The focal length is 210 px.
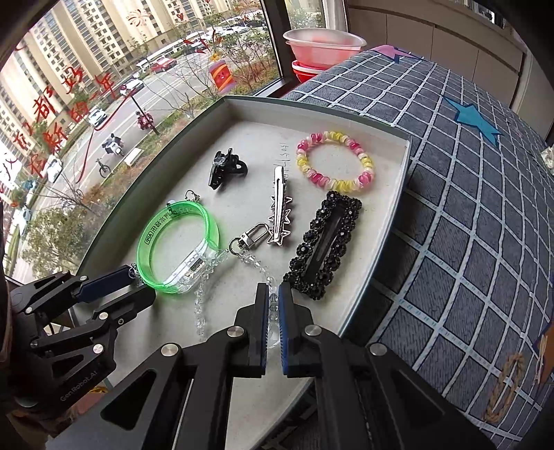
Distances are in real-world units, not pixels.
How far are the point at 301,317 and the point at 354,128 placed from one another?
6.40 inches

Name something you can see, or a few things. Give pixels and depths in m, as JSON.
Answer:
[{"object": "metal clip", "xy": [278, 204], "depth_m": 0.154}]

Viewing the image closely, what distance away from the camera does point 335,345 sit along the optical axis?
0.069 metres

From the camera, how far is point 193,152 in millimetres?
212

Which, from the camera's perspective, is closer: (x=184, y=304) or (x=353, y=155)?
(x=184, y=304)

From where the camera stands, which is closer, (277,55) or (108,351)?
(108,351)

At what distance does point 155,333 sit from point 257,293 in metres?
0.101

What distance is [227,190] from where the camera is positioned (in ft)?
0.590

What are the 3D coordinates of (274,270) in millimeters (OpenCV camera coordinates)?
(2, 23, 141)

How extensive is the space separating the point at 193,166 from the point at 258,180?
0.083m

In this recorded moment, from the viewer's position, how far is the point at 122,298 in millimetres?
118

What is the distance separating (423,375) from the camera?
91mm

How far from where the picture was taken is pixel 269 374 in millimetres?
113

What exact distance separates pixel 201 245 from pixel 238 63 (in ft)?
3.398

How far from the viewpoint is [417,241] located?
0.435 feet

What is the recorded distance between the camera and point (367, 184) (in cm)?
15.6

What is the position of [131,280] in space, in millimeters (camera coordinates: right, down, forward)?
(-121, 39, 153)

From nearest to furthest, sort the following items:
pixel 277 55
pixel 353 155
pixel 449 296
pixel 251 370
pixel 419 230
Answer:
pixel 251 370 < pixel 449 296 < pixel 419 230 < pixel 353 155 < pixel 277 55
